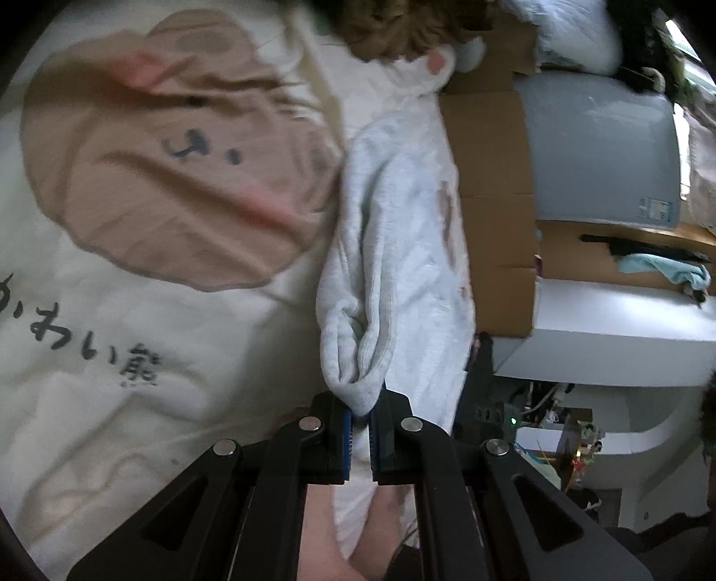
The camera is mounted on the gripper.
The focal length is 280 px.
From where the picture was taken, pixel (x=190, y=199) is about 0.112 meters away.
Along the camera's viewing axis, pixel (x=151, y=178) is 0.091 meters out.
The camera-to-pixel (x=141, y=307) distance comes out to 0.097 meters.
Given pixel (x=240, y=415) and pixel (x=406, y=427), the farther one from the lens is pixel (x=240, y=415).
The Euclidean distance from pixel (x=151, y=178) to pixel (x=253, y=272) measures 0.082 meters.
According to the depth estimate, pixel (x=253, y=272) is 0.153 meters from the camera.
